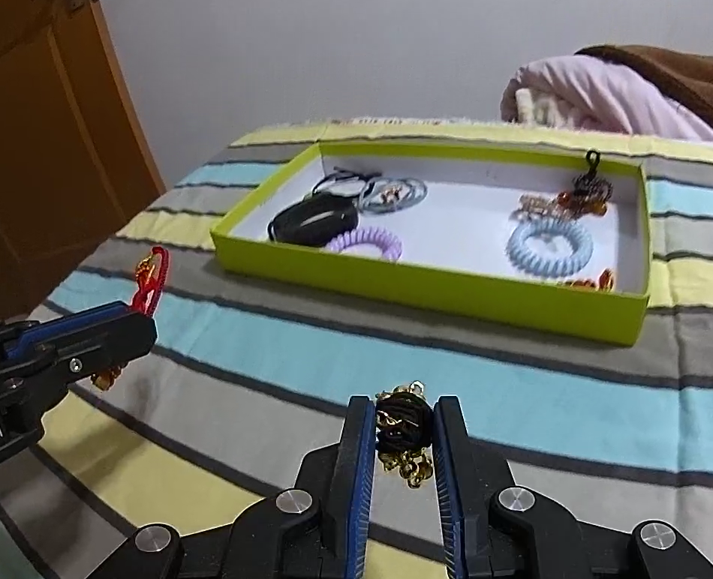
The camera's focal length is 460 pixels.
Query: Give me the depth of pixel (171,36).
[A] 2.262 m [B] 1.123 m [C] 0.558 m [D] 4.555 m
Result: B
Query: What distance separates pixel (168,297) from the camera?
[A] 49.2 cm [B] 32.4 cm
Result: B
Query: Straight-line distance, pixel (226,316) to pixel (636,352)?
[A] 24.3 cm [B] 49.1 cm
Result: A
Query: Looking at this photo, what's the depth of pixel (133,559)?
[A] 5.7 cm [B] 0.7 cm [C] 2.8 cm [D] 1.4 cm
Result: A
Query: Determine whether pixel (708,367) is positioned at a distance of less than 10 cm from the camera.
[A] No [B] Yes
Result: A
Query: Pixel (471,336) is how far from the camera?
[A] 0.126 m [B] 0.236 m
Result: B
